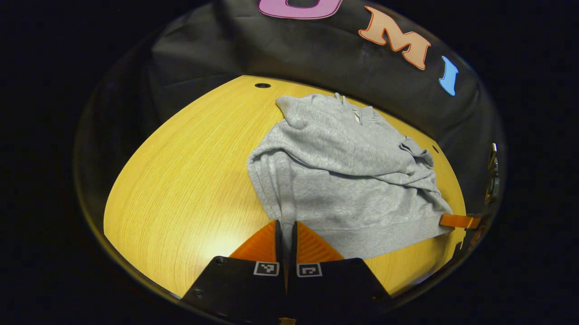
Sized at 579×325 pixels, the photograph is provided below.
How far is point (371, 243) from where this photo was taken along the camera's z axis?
0.13m

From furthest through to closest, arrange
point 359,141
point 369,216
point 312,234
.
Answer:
point 359,141 > point 369,216 > point 312,234

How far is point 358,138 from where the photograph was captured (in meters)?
0.20

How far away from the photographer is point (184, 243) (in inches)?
4.24

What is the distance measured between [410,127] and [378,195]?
58.7 centimetres

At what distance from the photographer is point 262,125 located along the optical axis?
26.0cm

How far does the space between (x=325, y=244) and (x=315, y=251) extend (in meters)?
0.01

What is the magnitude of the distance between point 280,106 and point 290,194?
0.24m

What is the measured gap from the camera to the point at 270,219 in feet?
0.49

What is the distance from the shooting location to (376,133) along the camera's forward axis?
0.986 feet

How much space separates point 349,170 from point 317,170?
46mm

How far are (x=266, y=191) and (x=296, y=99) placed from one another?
21.8 cm

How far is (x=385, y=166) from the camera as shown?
196 mm

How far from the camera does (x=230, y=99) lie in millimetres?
316

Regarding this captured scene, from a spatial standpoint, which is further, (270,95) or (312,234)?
(270,95)

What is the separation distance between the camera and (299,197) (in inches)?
6.42

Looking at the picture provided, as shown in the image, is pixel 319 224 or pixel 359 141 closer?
pixel 319 224

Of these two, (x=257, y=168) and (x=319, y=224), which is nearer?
(x=319, y=224)

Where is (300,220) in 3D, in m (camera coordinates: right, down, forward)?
(0.012, 0.068, 0.146)

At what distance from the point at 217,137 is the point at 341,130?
202mm

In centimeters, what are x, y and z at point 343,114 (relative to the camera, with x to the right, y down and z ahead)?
(13.6, -14.3, 32.6)

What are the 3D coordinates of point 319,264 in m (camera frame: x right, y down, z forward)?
(0.018, 0.067, 0.065)

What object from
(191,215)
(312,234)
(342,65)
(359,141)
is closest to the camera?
(312,234)
